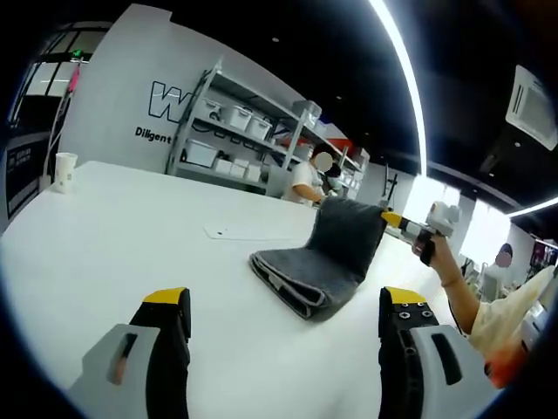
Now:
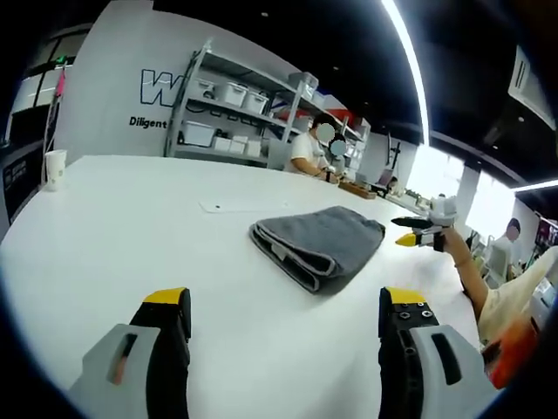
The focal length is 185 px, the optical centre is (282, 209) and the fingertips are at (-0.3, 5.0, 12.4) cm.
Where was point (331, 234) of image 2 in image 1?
[324, 267]
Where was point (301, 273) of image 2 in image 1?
[295, 302]
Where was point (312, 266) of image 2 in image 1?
[304, 297]
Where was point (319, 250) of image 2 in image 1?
[311, 283]
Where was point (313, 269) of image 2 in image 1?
[305, 299]
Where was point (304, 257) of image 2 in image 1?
[297, 288]
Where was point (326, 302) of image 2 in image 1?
[317, 328]
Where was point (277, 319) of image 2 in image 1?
[273, 341]
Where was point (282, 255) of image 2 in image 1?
[278, 285]
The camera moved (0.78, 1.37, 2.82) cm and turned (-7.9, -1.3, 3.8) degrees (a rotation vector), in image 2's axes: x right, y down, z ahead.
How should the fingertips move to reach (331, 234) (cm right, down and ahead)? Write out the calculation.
Same point in image 1: (324, 267)
Lens distortion: small
With the camera's turn undone = (324, 267) rotated by (7.9, 1.3, -3.8) degrees = (330, 237)
Disparity in y = 237 - 234 = 3 px, too small to triangulate
Depth ~ 32.4 cm
Right of the camera ~ 8.9 cm
Down from the camera ~ 4.5 cm
From the fingertips = (right, down, depth) - fingertips = (8.9, 4.5, 32.4) - (-0.3, 5.0, 12.4) = (9.2, -0.5, 20.0) cm
Is that point where the fingertips would close? no
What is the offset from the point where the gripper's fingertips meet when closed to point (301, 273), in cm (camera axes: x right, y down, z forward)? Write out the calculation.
Same point in image 1: (295, 302)
Lens distortion: small
With the camera's turn undone = (295, 302) rotated by (7.9, 1.3, -3.8) degrees = (303, 271)
Disparity in x = 303 - 301 = 2 px, too small to triangulate
Depth ~ 23.1 cm
Right of the camera ~ 2.5 cm
Down from the camera ~ 8.4 cm
From the fingertips = (right, down, depth) - fingertips = (2.5, 8.4, 23.1) - (-0.3, 5.0, 12.4) = (2.8, 3.4, 10.7) cm
Is that point where the fingertips would close? no
